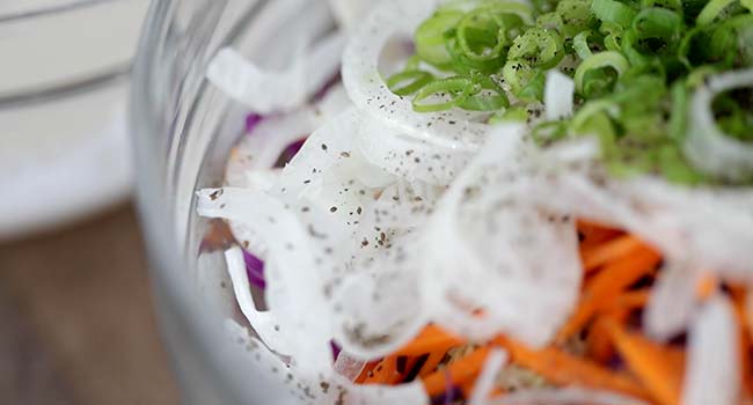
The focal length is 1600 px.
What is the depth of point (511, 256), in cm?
37.7
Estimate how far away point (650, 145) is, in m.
0.380
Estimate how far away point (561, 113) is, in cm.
41.3
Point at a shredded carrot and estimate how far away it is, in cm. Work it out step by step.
Pixel: (571, 369)
Opposite edges: (495, 341), (648, 392)
Size in pixels = sqrt((648 - 495)**2 + (392 - 341)**2) = 161 px
Real size ~ 3.8 cm
Distance from the camera = focal length * real size / size in pixels = 1600 * 3.8 / 161 = 37.8 cm
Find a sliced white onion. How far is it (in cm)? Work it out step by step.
Pixel: (501, 251)
Opposite edges: (491, 135), (510, 334)
Size in pixels = sqrt((510 - 491)**2 + (334 - 135)**2) = 200 px
Real size ~ 4.8 cm
Distance from the camera = focal length * real size / size in pixels = 1600 * 4.8 / 200 = 38.4 cm
